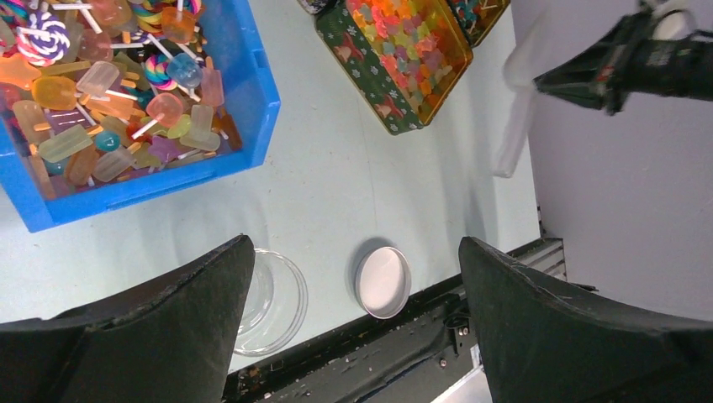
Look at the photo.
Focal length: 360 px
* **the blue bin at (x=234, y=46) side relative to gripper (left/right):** left
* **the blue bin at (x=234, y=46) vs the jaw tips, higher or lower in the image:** higher
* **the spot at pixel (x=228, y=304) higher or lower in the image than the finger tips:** lower
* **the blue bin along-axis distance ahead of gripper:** 6.3 in
